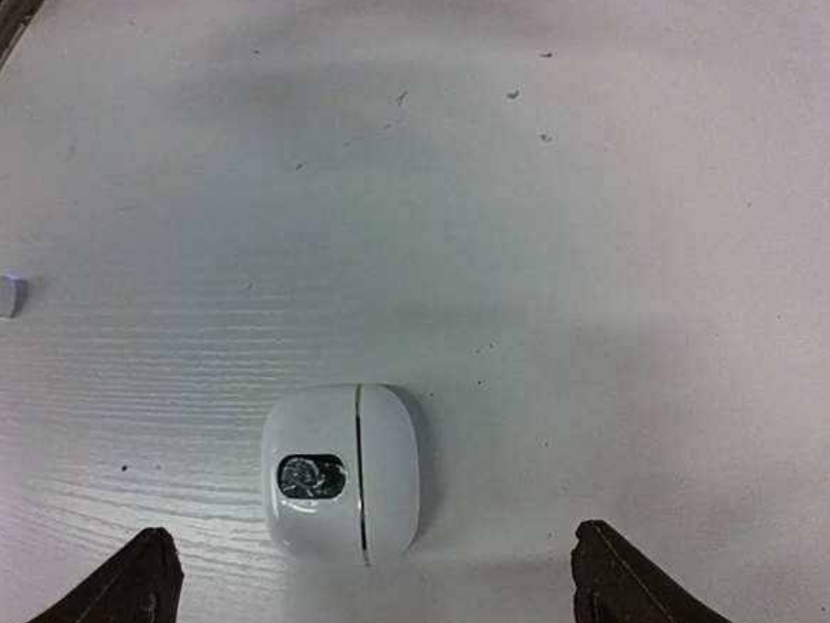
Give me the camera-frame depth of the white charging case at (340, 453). 0.128 meters.
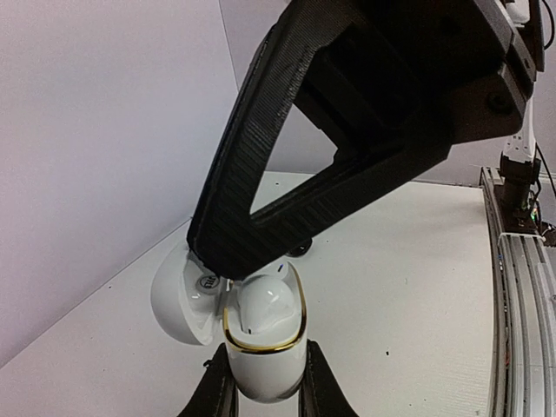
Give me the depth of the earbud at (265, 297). 0.070 meters.
